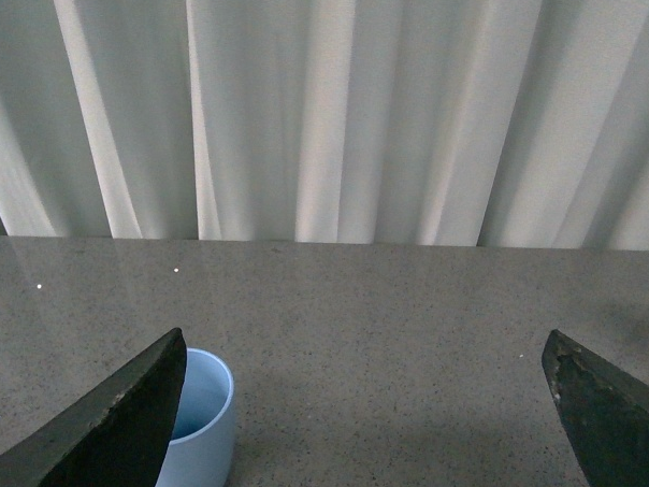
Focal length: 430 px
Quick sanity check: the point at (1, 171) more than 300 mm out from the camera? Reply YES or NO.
YES
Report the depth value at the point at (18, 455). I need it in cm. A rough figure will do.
6 cm
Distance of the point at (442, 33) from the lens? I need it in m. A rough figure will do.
0.53 m
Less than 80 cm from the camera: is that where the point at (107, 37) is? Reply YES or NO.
YES
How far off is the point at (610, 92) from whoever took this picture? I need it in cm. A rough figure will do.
53 cm
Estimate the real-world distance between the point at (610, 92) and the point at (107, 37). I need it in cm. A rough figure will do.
61 cm
